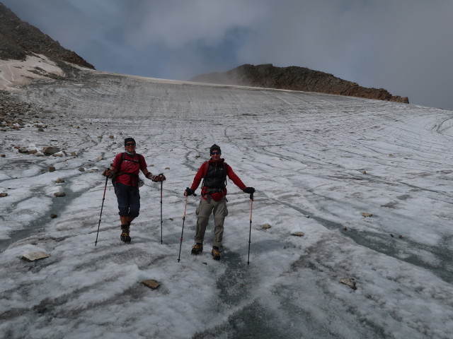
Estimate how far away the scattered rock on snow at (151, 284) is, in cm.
359.2
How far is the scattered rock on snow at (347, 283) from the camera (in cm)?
379.1
